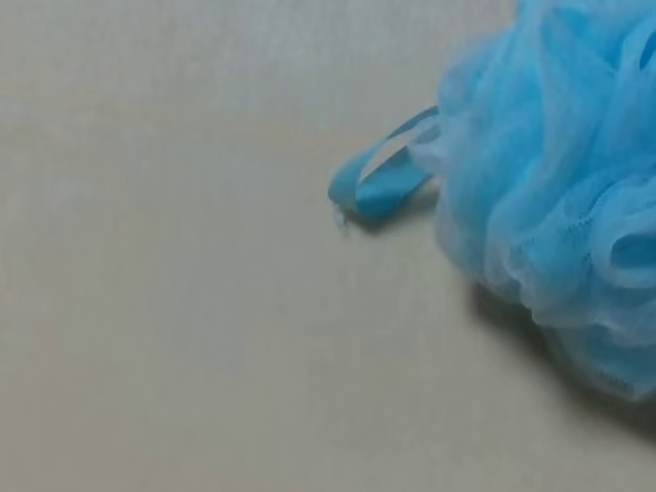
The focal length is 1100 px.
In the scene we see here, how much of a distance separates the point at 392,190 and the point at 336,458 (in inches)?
4.25

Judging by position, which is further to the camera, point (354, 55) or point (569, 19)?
point (354, 55)

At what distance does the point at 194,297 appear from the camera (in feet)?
1.282

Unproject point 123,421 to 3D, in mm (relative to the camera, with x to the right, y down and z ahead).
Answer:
(-67, 57, 363)

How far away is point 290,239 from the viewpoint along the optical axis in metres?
0.405

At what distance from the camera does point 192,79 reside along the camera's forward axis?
44.5cm

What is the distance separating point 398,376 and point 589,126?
11.0 centimetres

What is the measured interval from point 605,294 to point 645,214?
28mm

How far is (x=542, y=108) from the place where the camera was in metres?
0.321

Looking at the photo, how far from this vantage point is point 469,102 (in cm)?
35.0

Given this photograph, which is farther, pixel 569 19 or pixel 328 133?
pixel 328 133

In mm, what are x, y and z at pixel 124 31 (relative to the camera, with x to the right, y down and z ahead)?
(-83, -87, 459)

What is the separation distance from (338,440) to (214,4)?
20.3 centimetres

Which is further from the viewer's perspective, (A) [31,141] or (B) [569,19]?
(A) [31,141]

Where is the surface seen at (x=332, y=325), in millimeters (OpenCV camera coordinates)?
(2, 28, 384)

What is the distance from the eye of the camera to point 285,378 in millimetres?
372

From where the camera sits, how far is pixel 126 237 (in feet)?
1.329

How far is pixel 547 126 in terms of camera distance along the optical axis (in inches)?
12.48

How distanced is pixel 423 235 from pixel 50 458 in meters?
0.151

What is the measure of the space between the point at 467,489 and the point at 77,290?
0.152m

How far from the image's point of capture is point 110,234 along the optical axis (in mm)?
406
